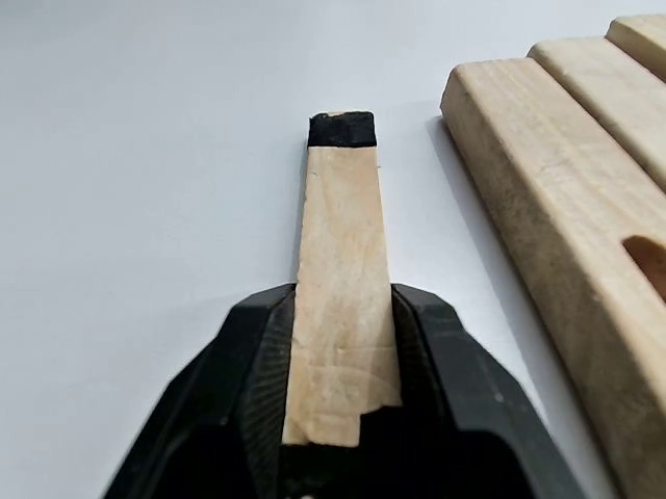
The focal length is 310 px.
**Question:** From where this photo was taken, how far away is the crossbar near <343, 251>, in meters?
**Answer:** 0.099 m.

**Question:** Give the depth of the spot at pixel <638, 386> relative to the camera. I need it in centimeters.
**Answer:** 6.7 cm.

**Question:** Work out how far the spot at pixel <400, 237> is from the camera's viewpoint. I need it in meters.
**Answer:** 0.114 m.

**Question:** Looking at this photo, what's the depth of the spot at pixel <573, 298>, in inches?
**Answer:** 3.3 in.

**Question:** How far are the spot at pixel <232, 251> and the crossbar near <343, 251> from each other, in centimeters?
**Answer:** 4.3 cm.

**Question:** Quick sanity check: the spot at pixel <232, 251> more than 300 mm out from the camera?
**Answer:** No.

